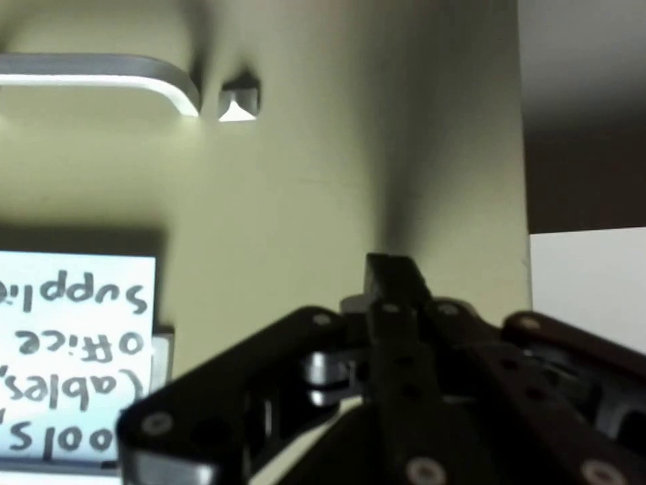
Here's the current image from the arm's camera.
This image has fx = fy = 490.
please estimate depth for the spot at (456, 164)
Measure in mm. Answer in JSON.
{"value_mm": 226}
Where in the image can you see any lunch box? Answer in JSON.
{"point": null}
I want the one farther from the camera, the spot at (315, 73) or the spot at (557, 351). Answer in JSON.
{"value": "spot at (315, 73)"}
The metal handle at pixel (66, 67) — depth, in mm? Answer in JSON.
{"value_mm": 193}
